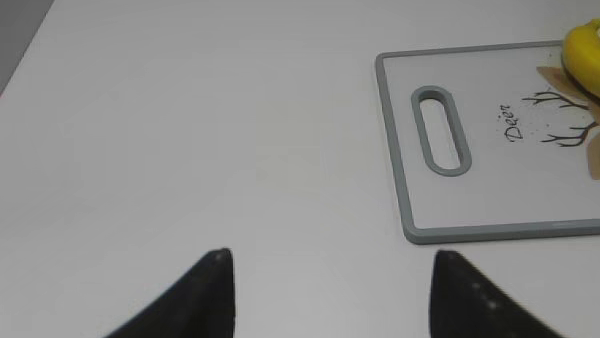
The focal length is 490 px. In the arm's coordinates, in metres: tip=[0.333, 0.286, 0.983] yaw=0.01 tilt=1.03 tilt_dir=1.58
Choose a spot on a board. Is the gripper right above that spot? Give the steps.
Board: pixel (500, 229)
Where the gripper would land: below the image
Offset right in the image ≈ 0.131 m
Offset up in the image ≈ 0.144 m
Image right, in the arm's axes = (cos(yaw), sin(yaw)) = (cos(0.01), sin(0.01)) = (1.000, 0.010)
Image up, in the arm's axes = (-sin(yaw), cos(yaw)) = (-0.010, 1.000)
Move = offset right · image right + offset up · image up = 0.131 · (1.000, 0.010) + 0.144 · (-0.010, 1.000) = (0.130, 0.145) m
Goal = tip + move = (0.333, 0.286) + (0.130, 0.145) = (0.463, 0.431) m
Length of the move = √(0.130² + 0.145²) = 0.195 m
Lined up (within 0.02 m)? 0.195 ≥ 0.02, so no
